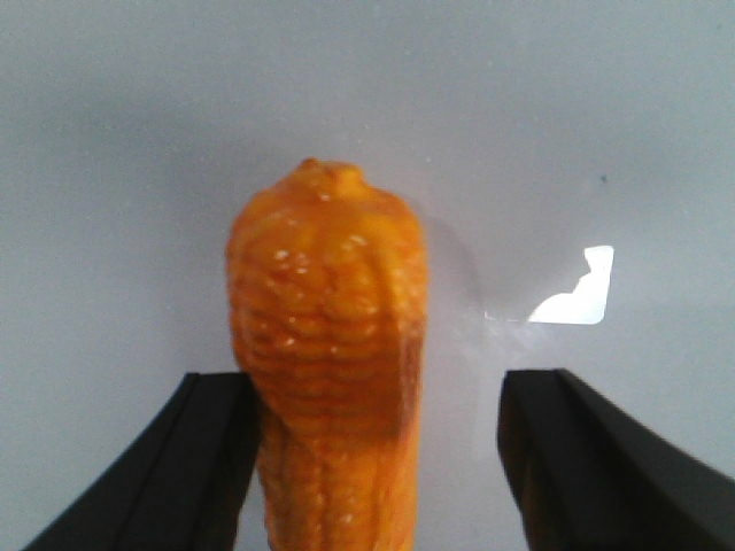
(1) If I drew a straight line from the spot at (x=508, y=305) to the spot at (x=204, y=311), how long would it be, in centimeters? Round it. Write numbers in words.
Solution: eight centimetres
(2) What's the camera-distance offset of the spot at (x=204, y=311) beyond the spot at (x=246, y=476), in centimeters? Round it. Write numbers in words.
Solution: six centimetres
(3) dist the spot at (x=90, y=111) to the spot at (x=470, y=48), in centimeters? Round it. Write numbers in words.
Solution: ten centimetres
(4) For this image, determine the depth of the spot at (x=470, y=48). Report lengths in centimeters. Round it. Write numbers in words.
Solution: thirteen centimetres
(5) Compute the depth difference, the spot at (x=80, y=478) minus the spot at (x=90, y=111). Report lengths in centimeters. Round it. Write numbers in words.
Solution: five centimetres
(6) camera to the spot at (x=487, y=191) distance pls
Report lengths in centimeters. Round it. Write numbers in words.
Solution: fourteen centimetres
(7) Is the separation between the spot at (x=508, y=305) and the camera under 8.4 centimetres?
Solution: no
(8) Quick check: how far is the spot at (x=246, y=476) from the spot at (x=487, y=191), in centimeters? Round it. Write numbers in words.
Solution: eight centimetres
